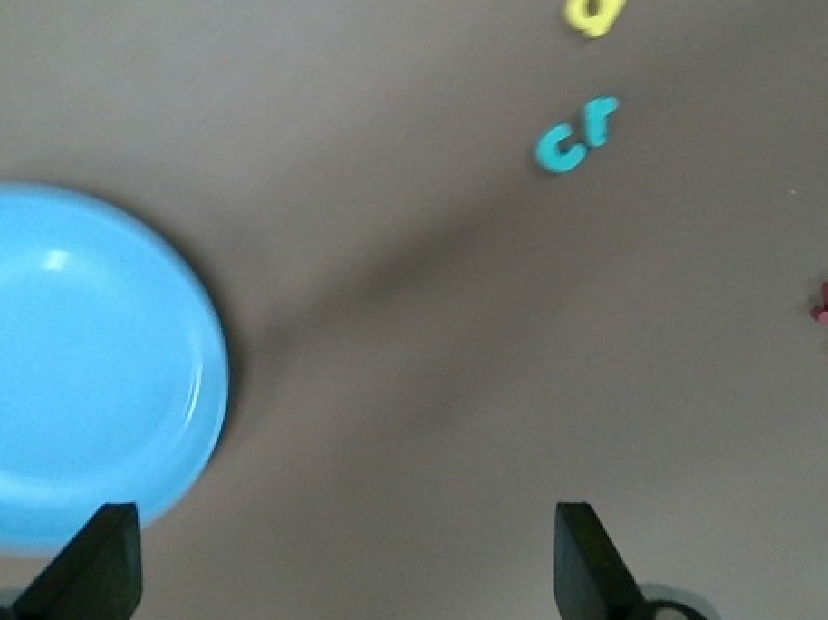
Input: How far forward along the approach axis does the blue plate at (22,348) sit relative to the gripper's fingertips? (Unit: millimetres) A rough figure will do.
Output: 210 millimeters
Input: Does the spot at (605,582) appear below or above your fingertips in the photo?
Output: Below
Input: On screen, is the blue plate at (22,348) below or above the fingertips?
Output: Above
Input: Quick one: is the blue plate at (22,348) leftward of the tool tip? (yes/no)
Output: Yes
